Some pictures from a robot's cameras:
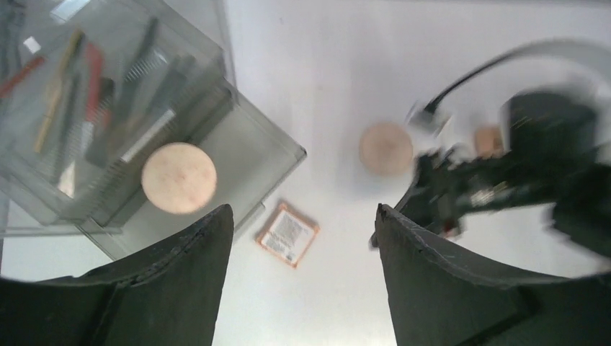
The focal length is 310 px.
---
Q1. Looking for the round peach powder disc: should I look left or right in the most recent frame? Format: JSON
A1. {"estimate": "left"}

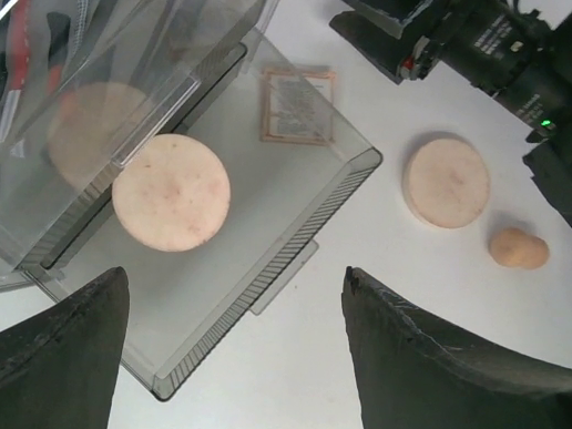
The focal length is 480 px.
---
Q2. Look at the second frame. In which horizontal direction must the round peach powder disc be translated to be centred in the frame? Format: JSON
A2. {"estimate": "right"}

